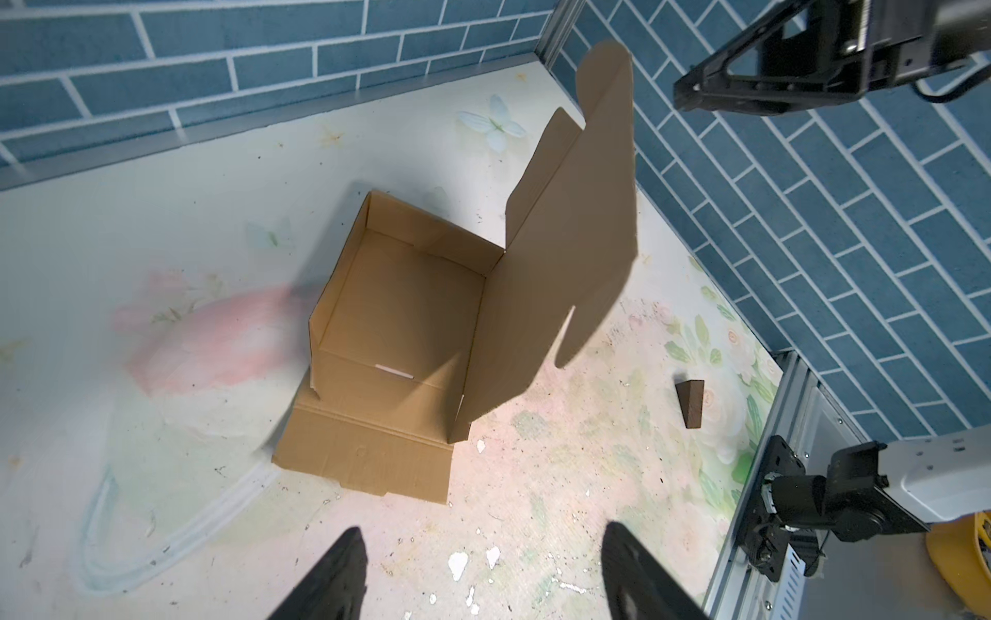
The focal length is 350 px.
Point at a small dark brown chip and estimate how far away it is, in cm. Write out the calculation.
Pixel: (690, 402)
Opposite edges: (689, 380), (689, 428)
Size in pixels = 428 - 380 = 48 px
Physical size: about 6.3 cm
Distance from the camera = focal length * physical size / size in pixels = 350 * 6.3 / 48 = 45.9 cm
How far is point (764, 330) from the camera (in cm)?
68.0
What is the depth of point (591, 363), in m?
0.450
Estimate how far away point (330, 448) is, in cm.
29.4
